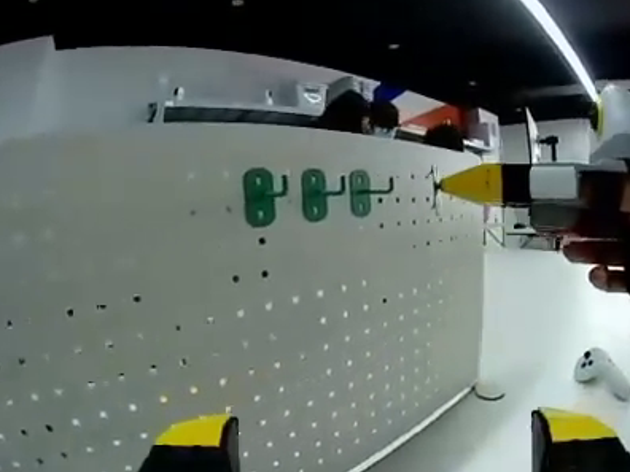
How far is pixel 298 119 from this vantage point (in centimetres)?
281.0

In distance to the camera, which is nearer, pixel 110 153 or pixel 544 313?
pixel 110 153

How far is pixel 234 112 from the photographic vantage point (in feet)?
7.79

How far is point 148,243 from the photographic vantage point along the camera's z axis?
0.21m

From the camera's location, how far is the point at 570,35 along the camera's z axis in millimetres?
2417

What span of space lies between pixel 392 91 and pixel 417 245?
4.16 metres

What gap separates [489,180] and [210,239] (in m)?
0.20

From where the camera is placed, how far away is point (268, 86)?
9.626 feet

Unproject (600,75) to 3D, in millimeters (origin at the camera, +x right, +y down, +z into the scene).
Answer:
(3743, -2398, 2994)

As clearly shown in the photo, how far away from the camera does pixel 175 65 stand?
242.8 cm

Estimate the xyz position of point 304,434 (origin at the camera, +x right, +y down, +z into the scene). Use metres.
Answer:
(-0.018, 0.189, 0.284)

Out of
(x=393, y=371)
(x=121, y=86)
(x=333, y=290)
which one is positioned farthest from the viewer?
(x=121, y=86)

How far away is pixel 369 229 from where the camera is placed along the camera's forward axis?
1.060 ft

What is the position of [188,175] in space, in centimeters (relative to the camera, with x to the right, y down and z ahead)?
(-9.1, -4.3, 22.5)

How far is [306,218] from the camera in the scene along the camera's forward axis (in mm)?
282

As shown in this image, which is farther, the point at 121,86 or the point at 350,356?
the point at 121,86

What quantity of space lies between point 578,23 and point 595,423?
402.6cm

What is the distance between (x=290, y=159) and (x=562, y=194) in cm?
20.2

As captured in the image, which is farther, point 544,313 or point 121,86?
point 121,86

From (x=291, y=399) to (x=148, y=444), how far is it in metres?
0.14

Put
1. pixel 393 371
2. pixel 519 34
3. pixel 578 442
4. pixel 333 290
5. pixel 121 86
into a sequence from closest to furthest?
pixel 578 442 → pixel 333 290 → pixel 393 371 → pixel 121 86 → pixel 519 34

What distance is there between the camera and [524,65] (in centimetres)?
328.3

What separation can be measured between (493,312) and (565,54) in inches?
130.10
